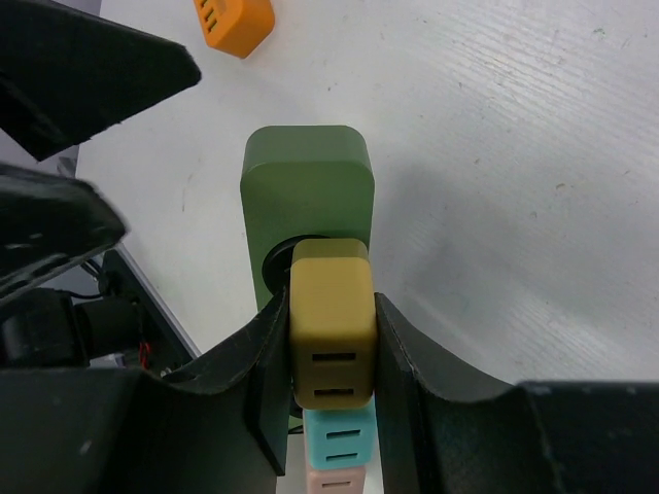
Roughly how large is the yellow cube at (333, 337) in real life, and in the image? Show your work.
Real size ~ 5.5 cm
Endpoints: (333, 239), (333, 408)
Size in the image = 408 - 239 = 169 px
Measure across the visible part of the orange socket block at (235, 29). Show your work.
Real size ~ 5.5 cm
Endpoints: (202, 29), (272, 29)
Size in the image = 272 - 202 = 70 px
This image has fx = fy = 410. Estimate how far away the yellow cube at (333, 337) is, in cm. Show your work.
Depth = focal length * real size / size in the image = 410 * 5.5 / 169 = 13.3 cm
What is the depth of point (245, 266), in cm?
35.6
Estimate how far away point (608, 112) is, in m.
0.183
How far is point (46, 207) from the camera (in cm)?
6.7
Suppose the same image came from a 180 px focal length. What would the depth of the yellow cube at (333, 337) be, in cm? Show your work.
Depth = focal length * real size / size in the image = 180 * 5.5 / 169 = 5.9 cm
